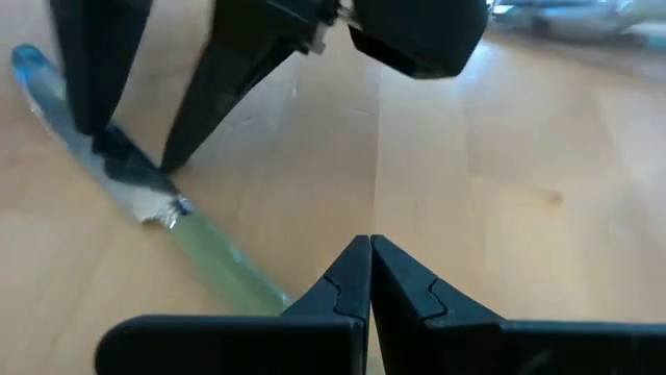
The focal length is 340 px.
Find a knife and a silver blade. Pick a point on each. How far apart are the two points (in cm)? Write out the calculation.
Knife: pixel (111, 159), depth ≈ 13.4 cm
Silver blade: pixel (142, 191), depth ≈ 12.9 cm
Offset across the image ≈ 2.0 cm
Depth offset = 13.4 − 12.9 = 0.5 cm
Total distance = √(offset across the image² + depth offset²) = √(2.0² + 0.5²) = 2.1 cm
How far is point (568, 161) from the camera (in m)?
0.187
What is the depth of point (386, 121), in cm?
17.7
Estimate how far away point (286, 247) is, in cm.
13.1
